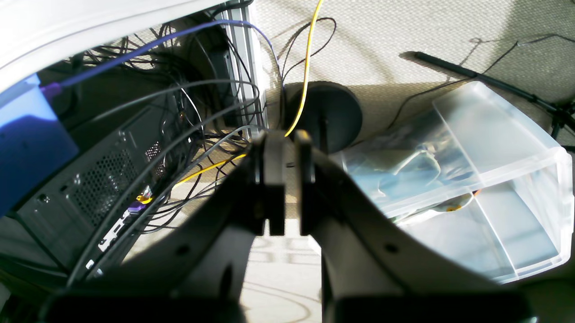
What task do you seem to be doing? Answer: Possibly reaching toward cables; it's not clear.
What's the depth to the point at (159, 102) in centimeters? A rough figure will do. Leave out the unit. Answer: 46
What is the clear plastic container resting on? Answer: It is resting on a beige, textured surface that looks like carpet.
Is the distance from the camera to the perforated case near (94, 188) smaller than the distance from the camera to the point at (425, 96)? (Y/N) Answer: Y.
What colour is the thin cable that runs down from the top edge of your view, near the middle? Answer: The cable is yellow.
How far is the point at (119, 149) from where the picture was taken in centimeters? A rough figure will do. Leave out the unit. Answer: 39
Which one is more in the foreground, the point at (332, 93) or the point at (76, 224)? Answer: point at (76, 224)
